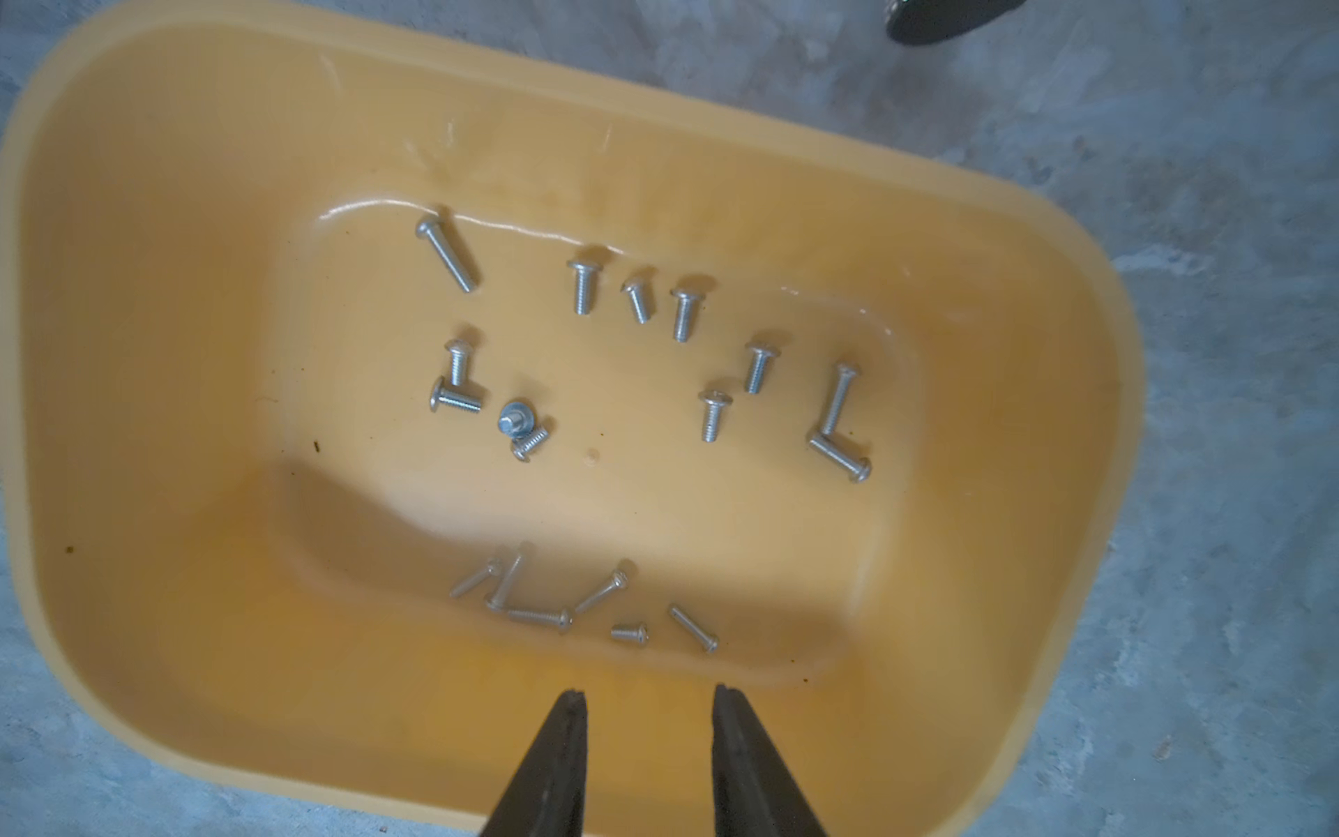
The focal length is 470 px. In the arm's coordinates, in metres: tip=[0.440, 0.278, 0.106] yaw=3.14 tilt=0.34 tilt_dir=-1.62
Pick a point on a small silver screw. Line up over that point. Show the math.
Small silver screw: at (713, 396)
Spot straight below the gripper: (649, 557)
Offset right in the image ≈ 0.022 m
Offset up in the image ≈ 0.056 m
Image right, in the arm's axes = (cos(yaw), sin(yaw)) = (cos(3.14), sin(3.14)) = (-1.000, 0.002)
Image up, in the arm's axes = (-sin(yaw), cos(yaw)) = (-0.002, -1.000)
Move = offset right × image right + offset up × image up = 0.022 × (-1.000, 0.002) + 0.056 × (-0.002, -1.000) = (-0.022, -0.056) m
Goal = tip + move = (0.440, 0.278) + (-0.022, -0.056) = (0.418, 0.222) m
Length of the move = √((-0.022)² + (-0.056)²) = 0.060 m
Lined up before moving (within 0.02 m)? 0.060 ≥ 0.02, so no
